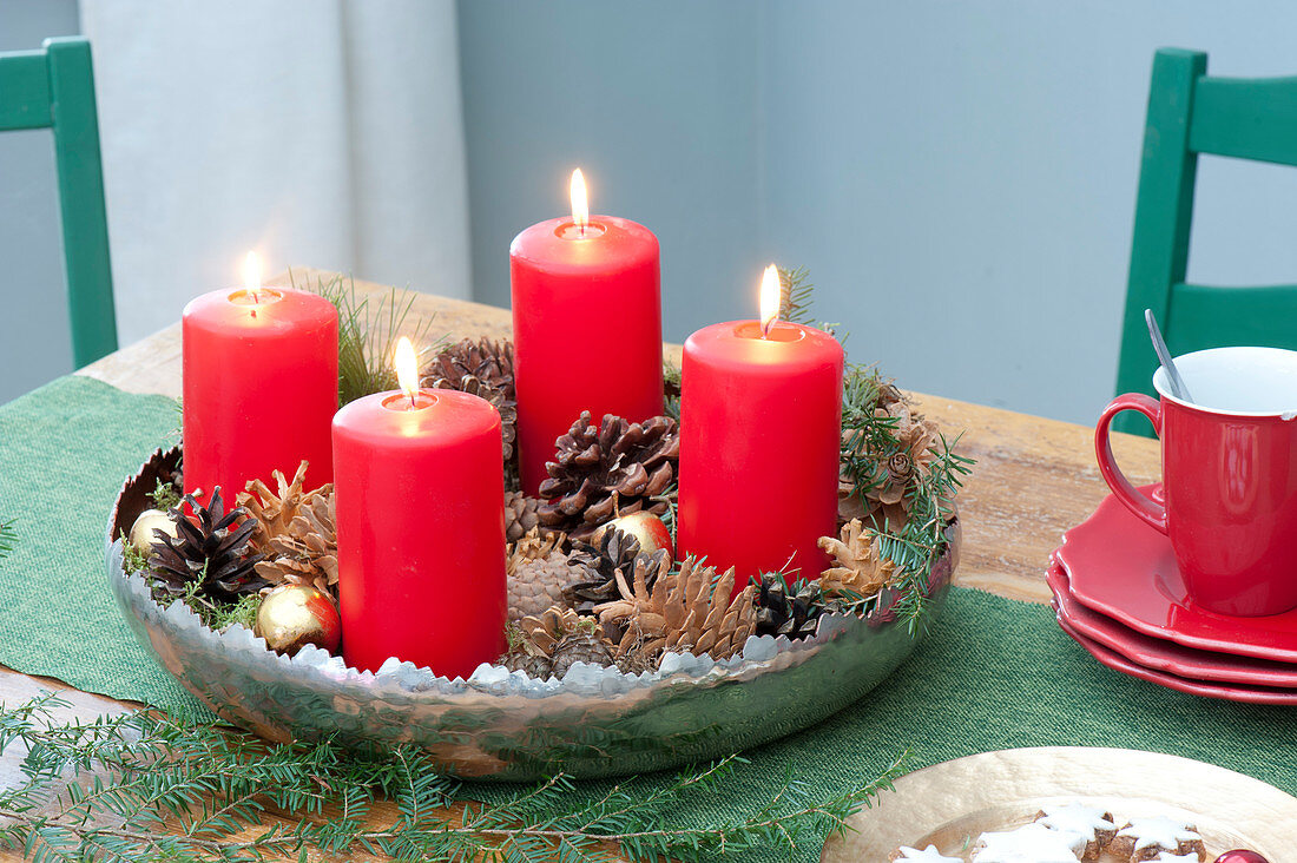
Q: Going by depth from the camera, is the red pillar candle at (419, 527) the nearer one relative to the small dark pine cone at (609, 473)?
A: yes
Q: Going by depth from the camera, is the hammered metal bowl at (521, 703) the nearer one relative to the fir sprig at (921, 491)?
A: yes
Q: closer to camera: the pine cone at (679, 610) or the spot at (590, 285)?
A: pine cone at (679, 610)
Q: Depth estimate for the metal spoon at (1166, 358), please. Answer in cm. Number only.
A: 88.6
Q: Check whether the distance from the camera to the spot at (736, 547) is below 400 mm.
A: no
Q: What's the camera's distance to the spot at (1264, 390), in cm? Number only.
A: 91.3
